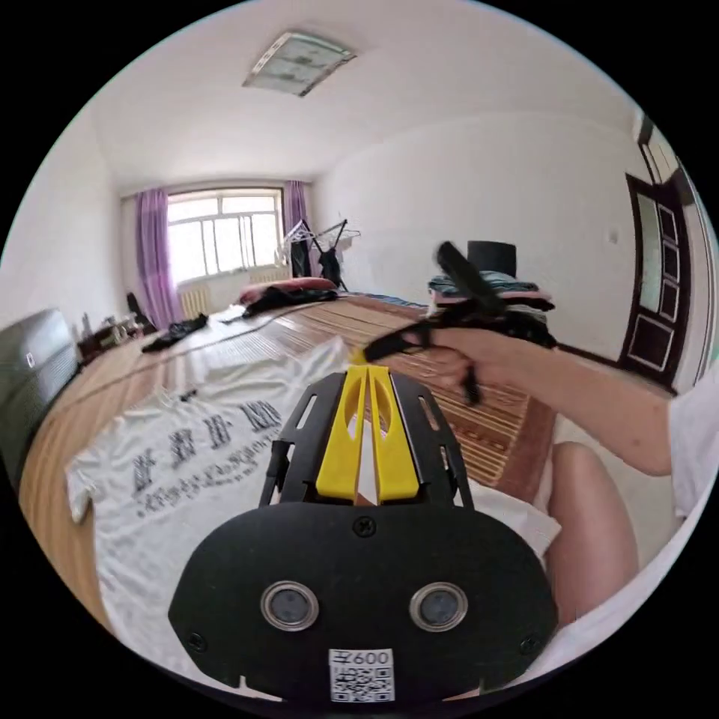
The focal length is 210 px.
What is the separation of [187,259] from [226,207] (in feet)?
5.481

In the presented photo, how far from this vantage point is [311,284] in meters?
2.194

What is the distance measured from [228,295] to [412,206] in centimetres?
466.1

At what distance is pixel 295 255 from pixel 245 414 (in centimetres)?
426.7

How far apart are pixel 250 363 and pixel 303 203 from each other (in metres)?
6.329

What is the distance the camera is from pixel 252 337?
4.262ft

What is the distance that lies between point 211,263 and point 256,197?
219.1cm

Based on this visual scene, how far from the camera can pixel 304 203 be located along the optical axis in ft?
16.279

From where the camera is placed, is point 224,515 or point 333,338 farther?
point 333,338

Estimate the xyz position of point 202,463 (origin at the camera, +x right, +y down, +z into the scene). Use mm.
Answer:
(-458, 273, 459)

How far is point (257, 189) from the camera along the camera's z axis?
157.49 inches

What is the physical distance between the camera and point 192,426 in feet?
1.907

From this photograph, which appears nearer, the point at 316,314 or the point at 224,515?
the point at 224,515

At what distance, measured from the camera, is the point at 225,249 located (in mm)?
4293

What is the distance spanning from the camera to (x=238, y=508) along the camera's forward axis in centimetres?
36.8

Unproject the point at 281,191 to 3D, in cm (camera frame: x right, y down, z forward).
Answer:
(-234.0, -498.2, 448.9)

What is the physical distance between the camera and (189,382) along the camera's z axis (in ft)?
2.707

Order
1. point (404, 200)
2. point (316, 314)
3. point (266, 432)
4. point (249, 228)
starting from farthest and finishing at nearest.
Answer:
point (249, 228)
point (404, 200)
point (316, 314)
point (266, 432)

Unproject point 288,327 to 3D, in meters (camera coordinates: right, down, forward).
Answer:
(-0.505, -0.268, 1.359)

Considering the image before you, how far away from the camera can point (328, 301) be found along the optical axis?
191.8cm

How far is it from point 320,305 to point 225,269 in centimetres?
470.5

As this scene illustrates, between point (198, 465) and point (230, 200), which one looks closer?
point (198, 465)

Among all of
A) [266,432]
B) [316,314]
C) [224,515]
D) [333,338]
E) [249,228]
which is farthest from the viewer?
[249,228]
